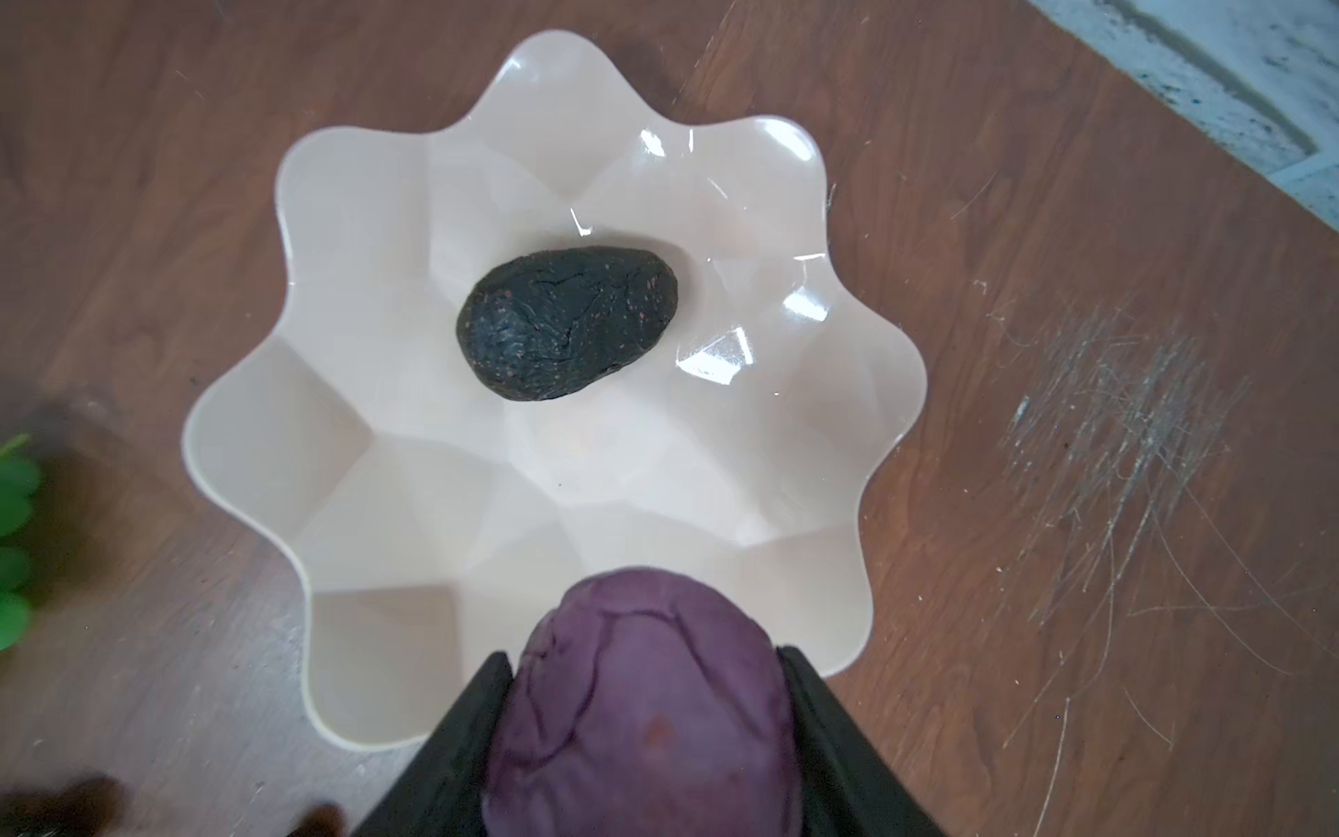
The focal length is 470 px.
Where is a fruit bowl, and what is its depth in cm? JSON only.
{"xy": [439, 501], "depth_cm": 20.5}
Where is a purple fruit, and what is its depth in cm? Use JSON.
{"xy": [644, 739], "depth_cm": 6.8}
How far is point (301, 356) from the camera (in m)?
0.17
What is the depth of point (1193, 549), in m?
0.27
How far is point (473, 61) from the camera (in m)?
0.24
